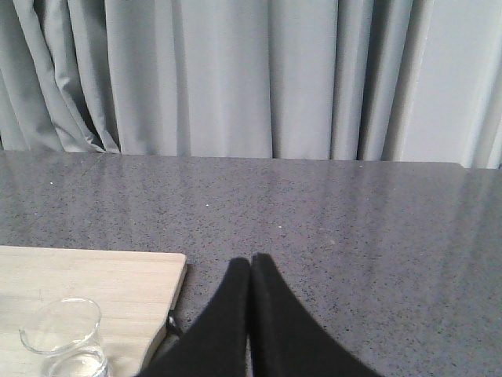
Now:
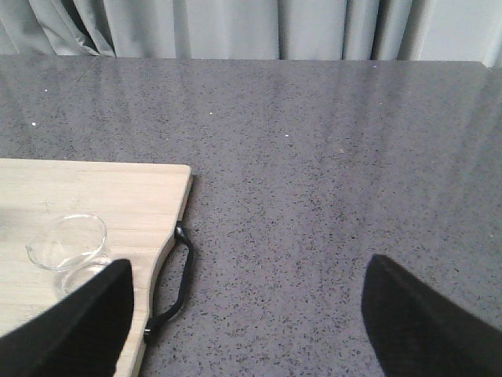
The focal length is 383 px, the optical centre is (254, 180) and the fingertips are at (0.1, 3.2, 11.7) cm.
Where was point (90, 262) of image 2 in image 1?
[80, 350]
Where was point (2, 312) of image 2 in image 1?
out of view
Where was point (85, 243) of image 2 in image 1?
[76, 330]
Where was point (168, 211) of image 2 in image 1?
[161, 300]
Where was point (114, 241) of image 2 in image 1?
[105, 329]
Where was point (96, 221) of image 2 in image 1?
[90, 305]
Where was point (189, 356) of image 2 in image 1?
out of view
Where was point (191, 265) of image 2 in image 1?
[182, 356]
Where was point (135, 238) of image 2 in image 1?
[126, 326]
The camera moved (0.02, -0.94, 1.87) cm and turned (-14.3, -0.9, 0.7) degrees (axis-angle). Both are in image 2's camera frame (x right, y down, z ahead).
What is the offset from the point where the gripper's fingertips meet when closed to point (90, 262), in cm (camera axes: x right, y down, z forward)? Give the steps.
Match in image 1: (80, 350)
Lens distortion: small
Corrected for the turn = (80, 350) rotated by (14.3, 0.9, -0.7) degrees = (101, 246)
Shift in y = 246 − 262 = -16 px
Pixels from centre = 246 − 180 = 66 px
Depth = (focal length × move down − pixels from centre × move ahead) ÷ shift = (383 × (-0.94) − 66 × 1.87) ÷ (-16) = (-360.02 − 123.42) ÷ (-16) = -483.44 ÷ (-16) = 30.2 cm
Right of the camera ≈ -12.7 cm
Down from the camera ≈ 6.4 cm
From the fingertips = (right, down, depth) − fingertips = (-12.7, 6.4, 30.2) − (0.1, 3.2, 11.7) = (-12.8, 3.2, 18.5) cm
If I closed now, would that point be between the fingertips? no
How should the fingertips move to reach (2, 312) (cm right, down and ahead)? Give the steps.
Match in image 1: out of view, so can't triangulate
Estimated depth ≈ 28.5 cm
Right of the camera ≈ -18.5 cm
Down from the camera ≈ 9.7 cm
From the fingertips = (right, down, depth) − fingertips = (-18.5, 9.7, 28.5) − (0.1, 3.2, 11.7) = (-18.6, 6.5, 16.8) cm
If I closed now, would that point be between the fingertips? no
